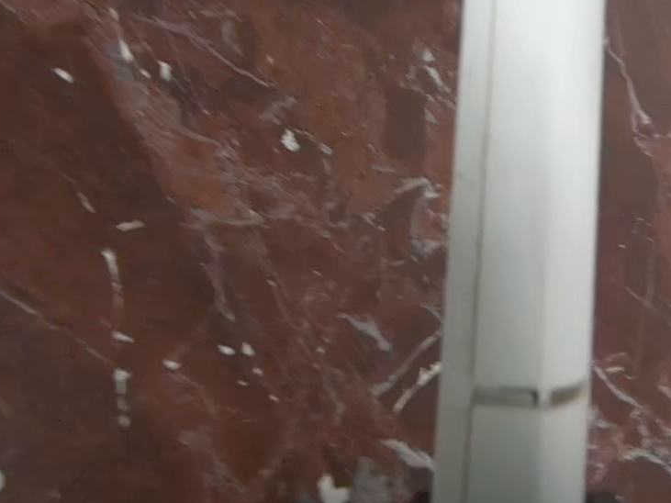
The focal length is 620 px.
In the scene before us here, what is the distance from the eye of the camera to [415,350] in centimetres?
22.9

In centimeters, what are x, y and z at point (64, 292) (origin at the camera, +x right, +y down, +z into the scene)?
(-6.6, 0.8, 18.8)

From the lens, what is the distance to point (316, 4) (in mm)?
233

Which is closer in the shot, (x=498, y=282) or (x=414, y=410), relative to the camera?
(x=498, y=282)

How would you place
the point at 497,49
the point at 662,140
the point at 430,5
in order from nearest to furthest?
the point at 497,49
the point at 430,5
the point at 662,140

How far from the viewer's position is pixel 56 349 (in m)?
0.185

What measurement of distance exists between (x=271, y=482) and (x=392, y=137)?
0.379 feet

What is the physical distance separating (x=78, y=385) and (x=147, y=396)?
0.054ft

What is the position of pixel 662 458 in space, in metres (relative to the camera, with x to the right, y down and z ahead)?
(0.156, 0.095, 0.282)

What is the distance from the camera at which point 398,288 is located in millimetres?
230

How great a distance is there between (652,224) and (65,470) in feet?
0.880

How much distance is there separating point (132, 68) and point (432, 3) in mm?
123

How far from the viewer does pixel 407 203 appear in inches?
9.33

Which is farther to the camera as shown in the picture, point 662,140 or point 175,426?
point 662,140

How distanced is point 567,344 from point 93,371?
14.8 centimetres

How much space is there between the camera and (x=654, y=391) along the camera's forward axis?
0.286 metres

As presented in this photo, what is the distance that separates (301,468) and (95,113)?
11.4 centimetres

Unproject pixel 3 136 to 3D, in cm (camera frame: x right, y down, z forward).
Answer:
(-8.1, -3.0, 18.6)

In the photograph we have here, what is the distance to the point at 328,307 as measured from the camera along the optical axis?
21.7 cm

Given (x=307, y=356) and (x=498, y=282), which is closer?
(x=498, y=282)

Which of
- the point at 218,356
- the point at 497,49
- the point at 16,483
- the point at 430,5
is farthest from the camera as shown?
the point at 430,5

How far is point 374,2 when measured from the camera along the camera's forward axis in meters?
0.244

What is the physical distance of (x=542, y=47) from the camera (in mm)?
63
